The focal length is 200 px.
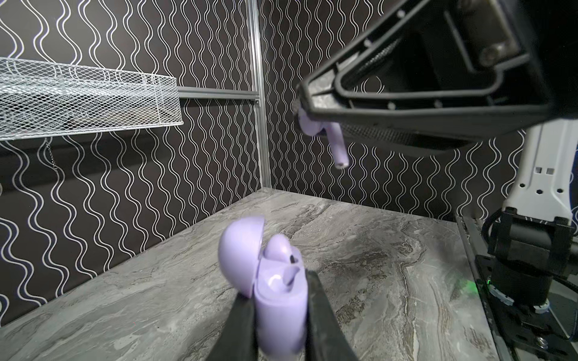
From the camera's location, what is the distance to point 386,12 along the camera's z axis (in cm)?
7.8

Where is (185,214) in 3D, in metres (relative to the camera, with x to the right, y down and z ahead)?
(-0.331, 0.142, 0.680)

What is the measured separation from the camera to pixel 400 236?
53.1 centimetres

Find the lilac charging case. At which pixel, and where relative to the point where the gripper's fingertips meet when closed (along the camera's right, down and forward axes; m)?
(278, 312), offset (-0.001, -0.011, -0.034)

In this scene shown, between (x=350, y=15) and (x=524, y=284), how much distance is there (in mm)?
723

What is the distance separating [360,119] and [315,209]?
0.658m

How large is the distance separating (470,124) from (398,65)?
0.047 meters

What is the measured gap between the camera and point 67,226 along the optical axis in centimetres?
44.9

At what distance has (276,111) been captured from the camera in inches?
35.50

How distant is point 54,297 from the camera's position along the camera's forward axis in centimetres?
43.8

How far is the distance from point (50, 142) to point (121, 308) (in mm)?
352

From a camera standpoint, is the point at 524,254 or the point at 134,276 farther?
the point at 134,276

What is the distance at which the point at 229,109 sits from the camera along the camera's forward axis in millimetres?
809

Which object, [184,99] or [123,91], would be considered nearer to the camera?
[123,91]

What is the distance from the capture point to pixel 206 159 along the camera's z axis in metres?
0.737

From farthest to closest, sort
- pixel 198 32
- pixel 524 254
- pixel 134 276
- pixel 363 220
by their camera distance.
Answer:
pixel 198 32, pixel 363 220, pixel 134 276, pixel 524 254

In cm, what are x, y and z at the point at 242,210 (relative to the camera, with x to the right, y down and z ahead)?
(-15.3, 14.2, 74.6)

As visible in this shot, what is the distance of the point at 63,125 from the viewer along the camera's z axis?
13.66 inches
